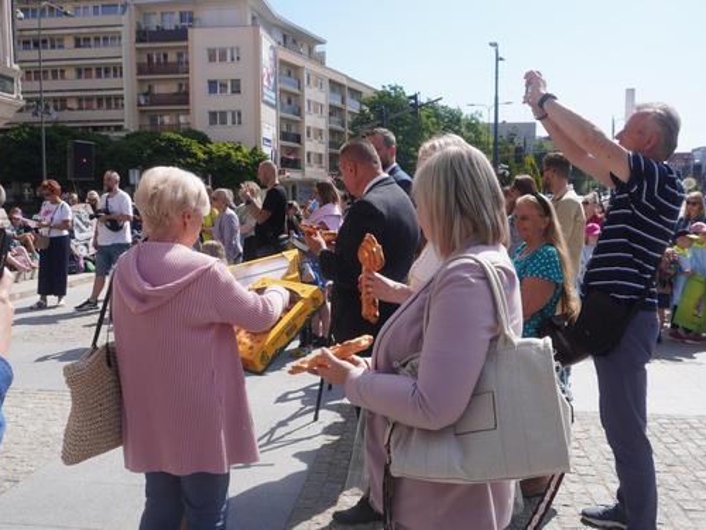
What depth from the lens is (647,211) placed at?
113 inches

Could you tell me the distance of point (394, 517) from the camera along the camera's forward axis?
6.71ft

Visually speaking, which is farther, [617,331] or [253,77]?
[253,77]

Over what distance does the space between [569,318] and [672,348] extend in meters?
6.00

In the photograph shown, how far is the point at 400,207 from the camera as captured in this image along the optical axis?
12.7ft

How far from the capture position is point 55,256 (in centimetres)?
1046

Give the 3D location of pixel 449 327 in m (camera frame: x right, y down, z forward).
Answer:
(0.26, 0.16, 1.79)

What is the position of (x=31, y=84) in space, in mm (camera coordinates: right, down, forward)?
(-33396, -18801, 71341)

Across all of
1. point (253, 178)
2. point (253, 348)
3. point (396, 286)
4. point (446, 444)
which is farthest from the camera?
point (253, 178)

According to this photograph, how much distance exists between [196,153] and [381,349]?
5530cm

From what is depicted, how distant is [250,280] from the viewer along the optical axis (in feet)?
15.0

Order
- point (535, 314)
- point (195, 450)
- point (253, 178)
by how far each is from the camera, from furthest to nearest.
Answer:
1. point (253, 178)
2. point (535, 314)
3. point (195, 450)

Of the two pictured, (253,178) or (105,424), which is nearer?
(105,424)

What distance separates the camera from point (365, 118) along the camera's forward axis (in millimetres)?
76051

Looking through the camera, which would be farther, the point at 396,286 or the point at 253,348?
the point at 253,348

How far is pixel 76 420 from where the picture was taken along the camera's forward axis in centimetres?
265

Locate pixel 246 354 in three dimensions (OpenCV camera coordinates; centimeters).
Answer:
(-68, 57, 434)

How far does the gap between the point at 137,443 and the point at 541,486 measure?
2436mm

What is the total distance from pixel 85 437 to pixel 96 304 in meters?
8.78

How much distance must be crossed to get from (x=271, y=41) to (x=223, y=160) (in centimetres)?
1813

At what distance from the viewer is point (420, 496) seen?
6.55 ft

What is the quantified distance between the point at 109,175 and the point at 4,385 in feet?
30.5

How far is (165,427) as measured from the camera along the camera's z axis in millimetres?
2539
